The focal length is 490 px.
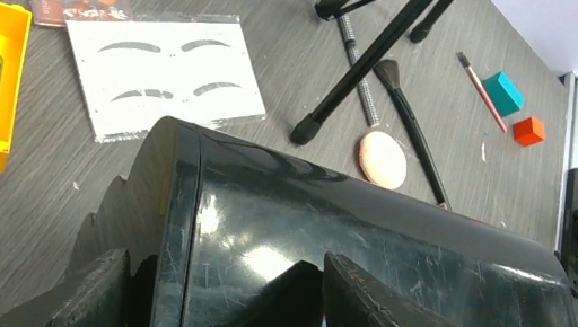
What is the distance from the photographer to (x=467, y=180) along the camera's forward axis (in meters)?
0.578

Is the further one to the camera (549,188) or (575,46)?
(575,46)

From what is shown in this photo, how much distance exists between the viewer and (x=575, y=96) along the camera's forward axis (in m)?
0.845

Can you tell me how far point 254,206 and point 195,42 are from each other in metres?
0.286

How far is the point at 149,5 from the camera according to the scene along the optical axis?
39.0cm

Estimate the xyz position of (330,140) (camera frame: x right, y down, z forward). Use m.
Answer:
(0.036, -0.020, 0.461)

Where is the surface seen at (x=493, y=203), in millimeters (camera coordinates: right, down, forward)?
(236, 48, 594)

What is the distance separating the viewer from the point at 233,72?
411mm

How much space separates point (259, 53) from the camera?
445mm

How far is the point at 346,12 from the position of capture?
0.499 m

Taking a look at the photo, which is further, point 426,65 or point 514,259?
point 426,65

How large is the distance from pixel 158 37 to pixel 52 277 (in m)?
0.196

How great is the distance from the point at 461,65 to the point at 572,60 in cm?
30.2

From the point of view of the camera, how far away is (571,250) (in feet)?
2.128

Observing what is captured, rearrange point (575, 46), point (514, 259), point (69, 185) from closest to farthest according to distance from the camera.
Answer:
point (514, 259)
point (69, 185)
point (575, 46)

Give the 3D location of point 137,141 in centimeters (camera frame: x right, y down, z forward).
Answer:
(-10.8, -1.6, 33.9)

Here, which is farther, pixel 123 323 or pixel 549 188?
pixel 549 188

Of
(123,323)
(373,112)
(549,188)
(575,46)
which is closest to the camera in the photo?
(123,323)

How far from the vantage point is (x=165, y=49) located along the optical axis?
1.225 ft

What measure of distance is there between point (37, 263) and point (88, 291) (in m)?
0.201

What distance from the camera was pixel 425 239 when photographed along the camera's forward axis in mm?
174

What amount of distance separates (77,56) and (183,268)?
0.256 m

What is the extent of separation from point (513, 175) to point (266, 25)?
0.376 meters
